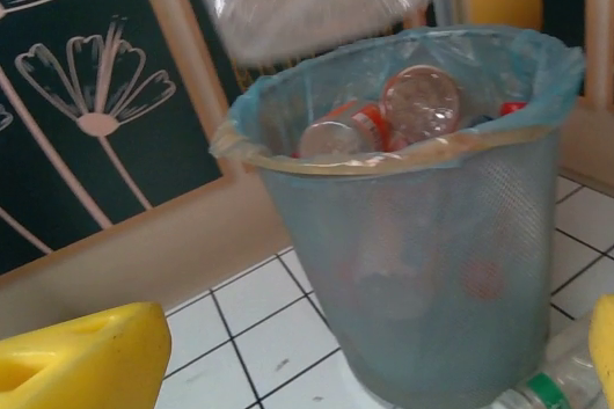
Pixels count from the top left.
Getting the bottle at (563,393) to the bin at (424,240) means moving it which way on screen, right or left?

Left.

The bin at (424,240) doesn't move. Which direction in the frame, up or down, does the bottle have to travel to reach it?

Up.

